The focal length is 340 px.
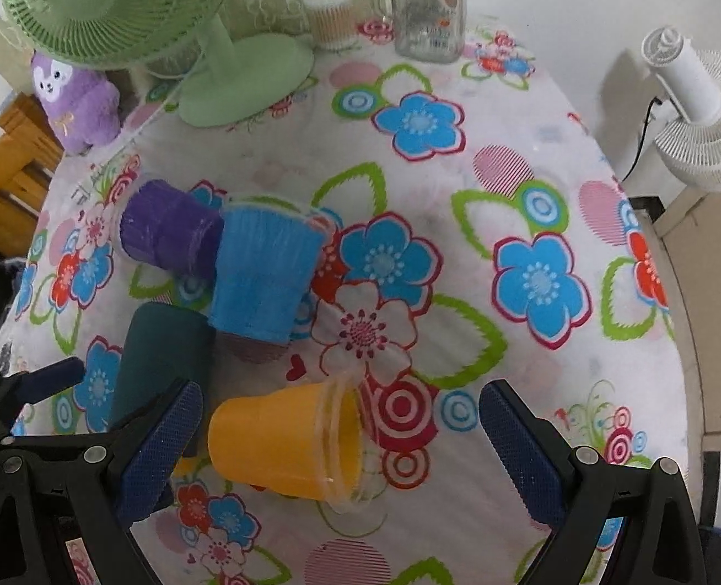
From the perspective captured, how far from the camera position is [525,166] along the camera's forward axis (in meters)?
0.254

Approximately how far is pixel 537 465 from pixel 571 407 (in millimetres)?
157

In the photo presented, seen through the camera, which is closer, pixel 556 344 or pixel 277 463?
pixel 277 463

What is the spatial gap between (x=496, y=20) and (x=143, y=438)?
1.869ft

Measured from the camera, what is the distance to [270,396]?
0.570ft

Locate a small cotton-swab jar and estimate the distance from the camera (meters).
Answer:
(328, 17), 0.292 meters

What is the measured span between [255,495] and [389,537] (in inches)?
3.74

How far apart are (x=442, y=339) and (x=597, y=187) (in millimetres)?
203

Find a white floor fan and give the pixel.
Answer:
(700,113)

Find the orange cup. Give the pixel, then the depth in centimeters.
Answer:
[287, 441], 14.5 centimeters

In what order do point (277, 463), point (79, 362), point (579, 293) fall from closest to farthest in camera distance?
1. point (277, 463)
2. point (79, 362)
3. point (579, 293)

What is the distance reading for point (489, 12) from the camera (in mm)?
351

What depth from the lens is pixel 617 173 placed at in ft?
1.690

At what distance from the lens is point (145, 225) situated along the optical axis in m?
0.203

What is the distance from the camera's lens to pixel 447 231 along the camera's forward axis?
0.241 m

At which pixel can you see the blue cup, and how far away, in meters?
(262, 276), 0.185 meters

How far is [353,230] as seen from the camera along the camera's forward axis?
251mm

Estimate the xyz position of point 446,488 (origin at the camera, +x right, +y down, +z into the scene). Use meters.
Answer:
(0.056, 0.124, 0.185)

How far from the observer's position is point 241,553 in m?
0.180

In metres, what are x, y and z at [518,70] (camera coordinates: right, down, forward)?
(0.186, -0.251, 0.297)
